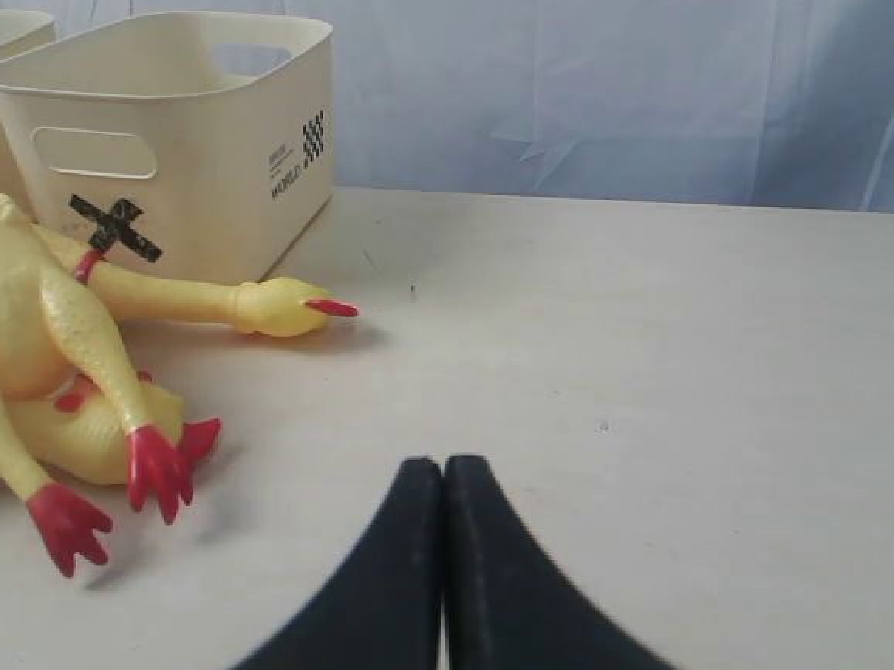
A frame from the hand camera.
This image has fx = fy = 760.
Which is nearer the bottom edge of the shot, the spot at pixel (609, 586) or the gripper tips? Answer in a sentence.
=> The spot at pixel (609, 586) is nearer the bottom of the shot than the gripper tips.
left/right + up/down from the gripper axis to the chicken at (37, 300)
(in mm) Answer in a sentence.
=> It's 189 millimeters to the left and 53 millimeters down in the gripper's frame.
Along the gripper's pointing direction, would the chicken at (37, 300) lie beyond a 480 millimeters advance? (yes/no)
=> no
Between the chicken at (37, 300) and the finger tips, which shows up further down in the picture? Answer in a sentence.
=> In the picture, the finger tips appear further down.
